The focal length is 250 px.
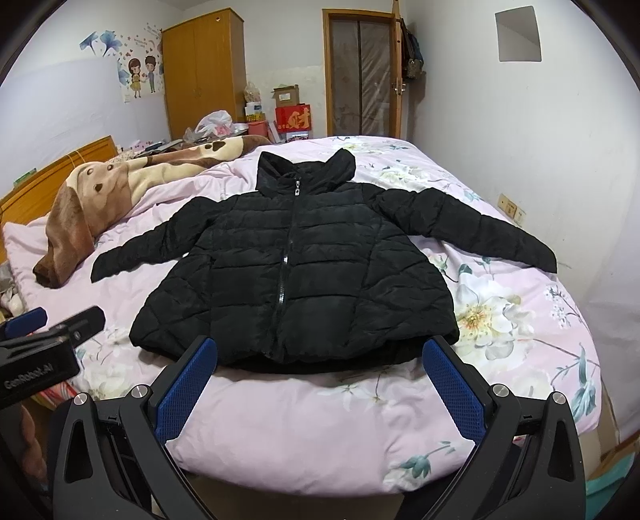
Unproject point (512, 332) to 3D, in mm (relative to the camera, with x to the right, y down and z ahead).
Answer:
(279, 95, 273)

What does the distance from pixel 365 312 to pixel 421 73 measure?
2409 millimetres

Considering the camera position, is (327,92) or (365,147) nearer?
(365,147)

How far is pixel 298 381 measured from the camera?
286mm

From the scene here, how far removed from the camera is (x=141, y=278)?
456mm

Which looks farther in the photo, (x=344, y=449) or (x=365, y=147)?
(x=365, y=147)

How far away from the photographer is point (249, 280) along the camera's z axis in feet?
1.263

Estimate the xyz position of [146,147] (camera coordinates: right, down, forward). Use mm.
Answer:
(-1417, -972, 1452)

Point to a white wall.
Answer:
(540, 160)

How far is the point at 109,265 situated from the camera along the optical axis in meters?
0.474

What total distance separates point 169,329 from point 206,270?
13.2cm

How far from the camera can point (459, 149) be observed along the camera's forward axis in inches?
61.25

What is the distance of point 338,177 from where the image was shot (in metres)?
0.639

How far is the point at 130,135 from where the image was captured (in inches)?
55.56

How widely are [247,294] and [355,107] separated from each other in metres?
3.073

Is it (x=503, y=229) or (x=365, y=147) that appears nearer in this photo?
(x=503, y=229)

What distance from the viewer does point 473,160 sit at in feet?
4.600

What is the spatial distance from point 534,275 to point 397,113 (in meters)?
2.235
